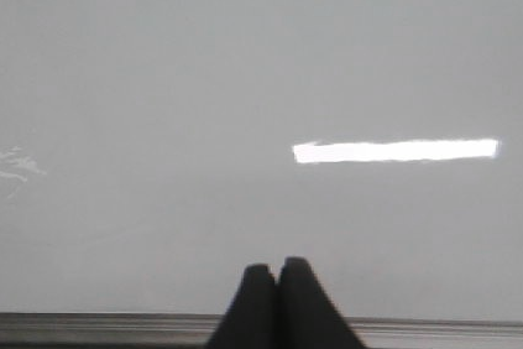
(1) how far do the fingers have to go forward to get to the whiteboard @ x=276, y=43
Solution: ~25.9cm
